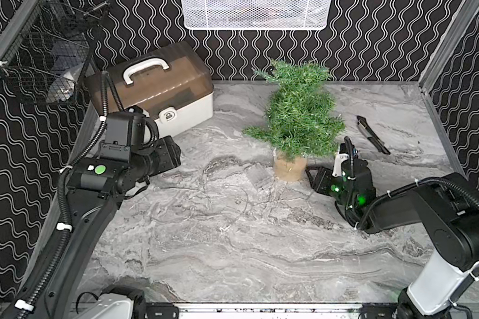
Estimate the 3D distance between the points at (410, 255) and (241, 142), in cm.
54.3
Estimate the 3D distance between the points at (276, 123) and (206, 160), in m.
0.310
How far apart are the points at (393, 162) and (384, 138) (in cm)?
8.4
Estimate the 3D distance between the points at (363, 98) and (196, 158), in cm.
60.7
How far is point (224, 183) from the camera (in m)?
0.978
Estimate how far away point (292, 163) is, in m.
0.963
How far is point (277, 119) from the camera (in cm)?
79.6
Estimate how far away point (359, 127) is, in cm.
109.5
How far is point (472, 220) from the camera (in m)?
0.506
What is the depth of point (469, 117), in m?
1.025
